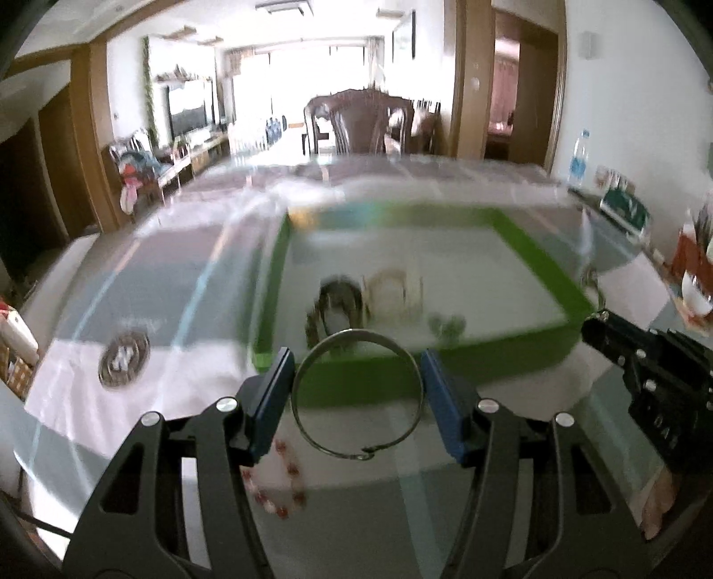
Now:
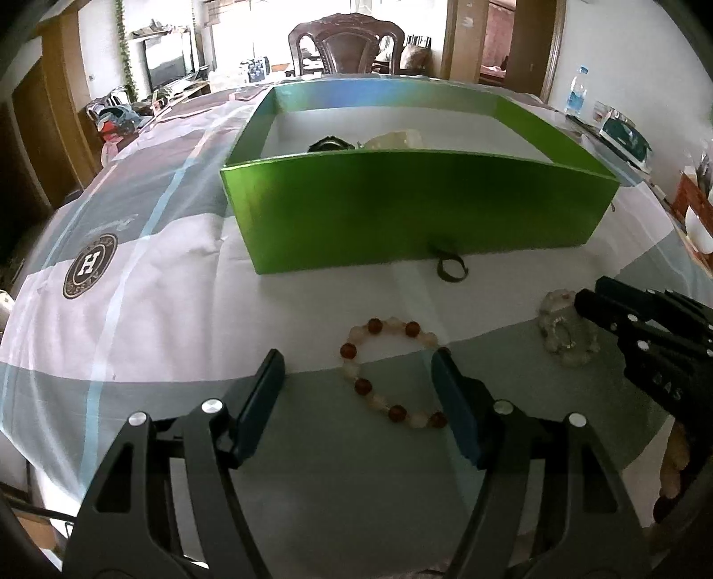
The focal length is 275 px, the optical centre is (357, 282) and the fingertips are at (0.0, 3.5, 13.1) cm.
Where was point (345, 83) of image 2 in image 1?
[353, 207]
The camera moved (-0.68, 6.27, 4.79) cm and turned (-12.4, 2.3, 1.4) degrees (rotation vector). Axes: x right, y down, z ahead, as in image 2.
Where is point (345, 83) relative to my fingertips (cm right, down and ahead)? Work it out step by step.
Match in image 1: (353, 207)
Lens distortion: too large to triangulate
Estimated depth ≈ 23.7 cm
Right of the camera ≈ -1.2 cm
Down from the camera ≈ -21.2 cm
Offset = (right, down, depth) - fingertips = (-1.2, -21.2, 23.7) - (0.0, 3.5, 13.1) = (-1.2, -24.7, 10.6) cm
Between the fingers? no
